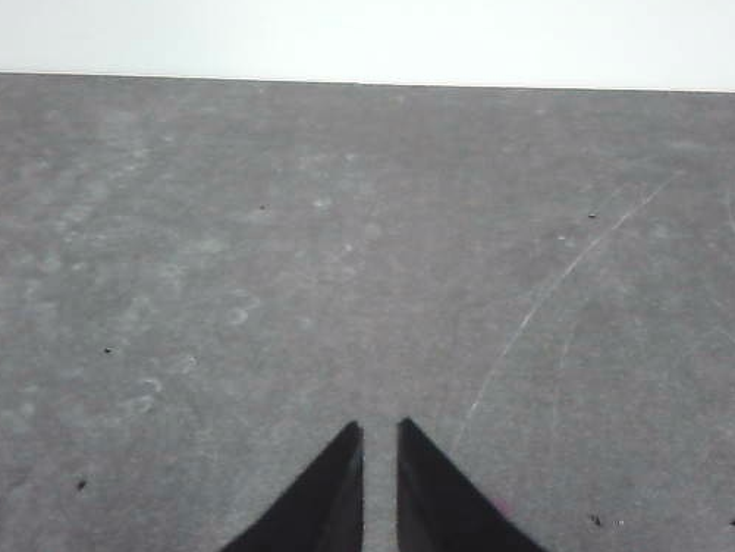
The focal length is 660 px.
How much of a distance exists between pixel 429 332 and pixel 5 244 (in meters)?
0.268

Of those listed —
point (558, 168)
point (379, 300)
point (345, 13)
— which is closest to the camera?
point (379, 300)

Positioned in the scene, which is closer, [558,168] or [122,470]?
[122,470]

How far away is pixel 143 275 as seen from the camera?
386mm

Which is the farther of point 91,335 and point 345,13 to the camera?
point 345,13

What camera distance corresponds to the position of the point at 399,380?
312 mm

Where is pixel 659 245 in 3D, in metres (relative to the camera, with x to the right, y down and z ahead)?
(0.187, -0.019, 0.423)

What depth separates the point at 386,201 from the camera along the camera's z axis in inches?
18.55

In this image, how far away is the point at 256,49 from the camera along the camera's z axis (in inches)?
26.81

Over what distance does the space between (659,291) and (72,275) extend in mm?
337

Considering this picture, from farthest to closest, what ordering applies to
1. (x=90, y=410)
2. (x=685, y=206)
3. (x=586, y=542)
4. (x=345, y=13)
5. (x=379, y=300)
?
(x=345, y=13)
(x=685, y=206)
(x=379, y=300)
(x=90, y=410)
(x=586, y=542)

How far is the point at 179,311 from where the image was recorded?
35.5cm

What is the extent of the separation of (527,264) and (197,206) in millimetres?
226

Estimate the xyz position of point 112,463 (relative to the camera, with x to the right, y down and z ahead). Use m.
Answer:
(-0.103, 0.076, 0.269)

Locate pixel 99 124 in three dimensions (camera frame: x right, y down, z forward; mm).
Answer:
(-235, -133, 588)

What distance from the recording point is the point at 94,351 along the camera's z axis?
327 mm

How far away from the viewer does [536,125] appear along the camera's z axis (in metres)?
0.607

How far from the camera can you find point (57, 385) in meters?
0.307

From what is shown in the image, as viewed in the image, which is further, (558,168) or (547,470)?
(558,168)

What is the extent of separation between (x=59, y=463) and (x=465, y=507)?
9.09 inches

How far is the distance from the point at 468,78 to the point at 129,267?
0.431 meters

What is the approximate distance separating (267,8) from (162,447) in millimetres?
510

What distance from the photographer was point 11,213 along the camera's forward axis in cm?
44.6
